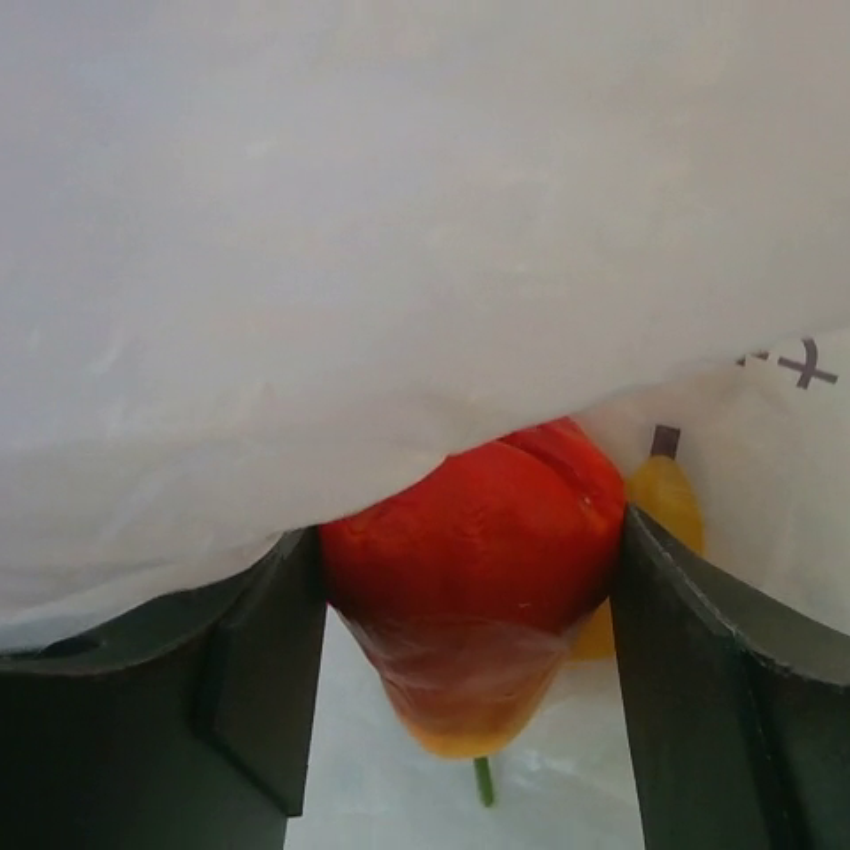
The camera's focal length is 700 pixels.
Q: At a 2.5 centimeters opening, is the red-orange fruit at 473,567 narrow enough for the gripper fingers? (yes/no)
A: no
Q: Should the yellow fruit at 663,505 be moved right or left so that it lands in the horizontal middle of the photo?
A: left
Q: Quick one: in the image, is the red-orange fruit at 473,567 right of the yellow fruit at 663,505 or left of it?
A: left
